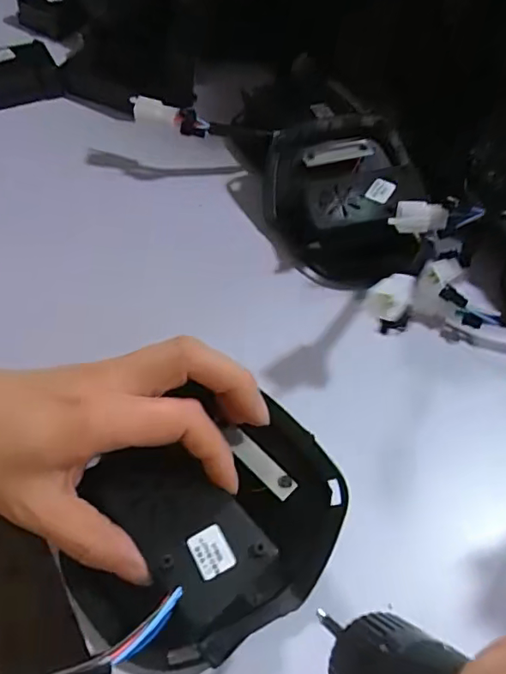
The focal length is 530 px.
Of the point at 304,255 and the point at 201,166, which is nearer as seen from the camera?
the point at 304,255

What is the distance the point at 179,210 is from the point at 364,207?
171 mm

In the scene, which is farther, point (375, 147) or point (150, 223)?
point (150, 223)

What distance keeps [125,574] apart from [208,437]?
71 millimetres

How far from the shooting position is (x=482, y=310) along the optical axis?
1.136 feet

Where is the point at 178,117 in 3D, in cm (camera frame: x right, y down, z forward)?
(-5.4, -16.1, 38.5)

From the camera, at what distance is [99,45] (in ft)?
1.73

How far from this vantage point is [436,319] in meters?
0.36

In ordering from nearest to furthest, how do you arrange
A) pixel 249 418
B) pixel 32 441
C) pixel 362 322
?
pixel 32 441
pixel 249 418
pixel 362 322

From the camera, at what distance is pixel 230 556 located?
0.24 m

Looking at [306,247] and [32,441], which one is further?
[306,247]

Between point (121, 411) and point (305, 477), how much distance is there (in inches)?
3.78

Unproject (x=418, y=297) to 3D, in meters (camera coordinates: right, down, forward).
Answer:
(0.111, -0.026, 0.354)

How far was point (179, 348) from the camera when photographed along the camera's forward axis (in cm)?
24.8

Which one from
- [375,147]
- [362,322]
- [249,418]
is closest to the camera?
[249,418]

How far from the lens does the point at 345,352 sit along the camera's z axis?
0.35 meters

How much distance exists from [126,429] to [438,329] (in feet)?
0.74

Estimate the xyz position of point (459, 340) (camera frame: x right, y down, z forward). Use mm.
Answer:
(141, 2, 360)

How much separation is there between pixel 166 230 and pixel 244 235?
0.07 metres

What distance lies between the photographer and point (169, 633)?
243 millimetres

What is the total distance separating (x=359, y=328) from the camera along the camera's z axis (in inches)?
14.02

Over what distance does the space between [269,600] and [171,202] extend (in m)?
0.32

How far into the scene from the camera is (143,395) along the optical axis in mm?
247
